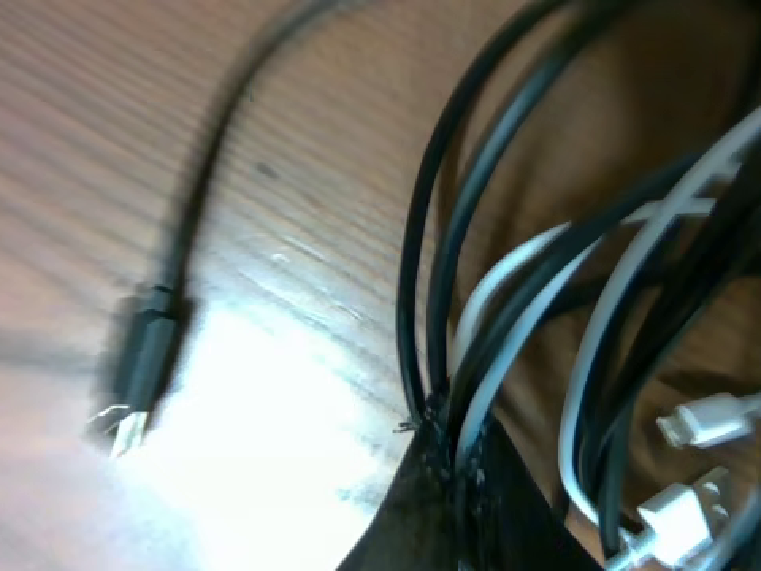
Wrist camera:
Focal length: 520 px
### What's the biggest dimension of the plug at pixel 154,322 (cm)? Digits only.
5.0

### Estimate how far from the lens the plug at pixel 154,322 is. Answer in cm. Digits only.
13.5

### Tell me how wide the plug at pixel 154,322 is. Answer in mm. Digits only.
17

